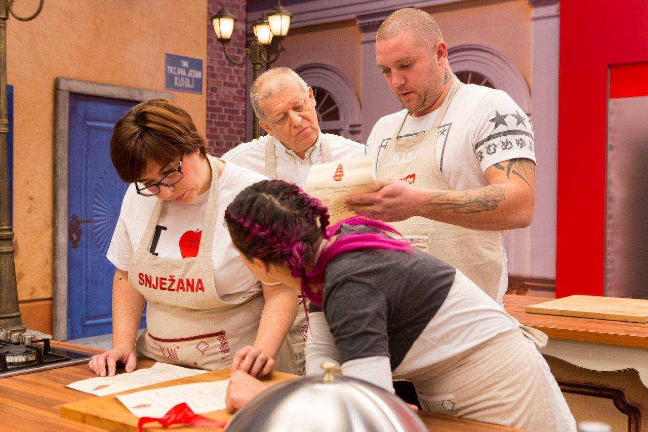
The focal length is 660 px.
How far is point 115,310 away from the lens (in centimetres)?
201

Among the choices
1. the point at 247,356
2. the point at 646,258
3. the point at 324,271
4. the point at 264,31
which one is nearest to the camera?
the point at 324,271

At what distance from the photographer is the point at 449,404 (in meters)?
1.39

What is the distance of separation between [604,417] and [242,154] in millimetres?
1814

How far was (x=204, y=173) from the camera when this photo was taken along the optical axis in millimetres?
1881

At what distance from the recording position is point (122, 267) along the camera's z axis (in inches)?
78.7

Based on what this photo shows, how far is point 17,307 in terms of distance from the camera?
159 inches

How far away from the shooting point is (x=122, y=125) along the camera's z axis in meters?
1.72

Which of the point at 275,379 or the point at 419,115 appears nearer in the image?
the point at 275,379

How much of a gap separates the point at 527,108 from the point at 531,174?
4430 millimetres

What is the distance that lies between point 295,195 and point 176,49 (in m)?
5.46

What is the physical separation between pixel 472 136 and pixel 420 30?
375 millimetres

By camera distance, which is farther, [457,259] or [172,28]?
[172,28]

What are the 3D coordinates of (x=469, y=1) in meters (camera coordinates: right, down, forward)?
(1.43, -2.10, 6.45)

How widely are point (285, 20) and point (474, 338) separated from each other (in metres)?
5.08

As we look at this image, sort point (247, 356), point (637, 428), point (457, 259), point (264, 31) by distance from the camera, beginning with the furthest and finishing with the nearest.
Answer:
point (264, 31) → point (637, 428) → point (457, 259) → point (247, 356)

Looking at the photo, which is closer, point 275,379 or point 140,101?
point 275,379

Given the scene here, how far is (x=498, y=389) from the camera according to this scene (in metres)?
1.37

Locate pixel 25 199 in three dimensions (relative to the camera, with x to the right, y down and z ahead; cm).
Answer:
(-240, -13, 528)

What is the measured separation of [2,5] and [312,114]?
86.6 inches

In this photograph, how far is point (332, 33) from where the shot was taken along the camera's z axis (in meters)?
7.61

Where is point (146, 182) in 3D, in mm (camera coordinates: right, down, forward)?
(-484, -91, 1792)

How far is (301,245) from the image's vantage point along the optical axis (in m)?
1.29
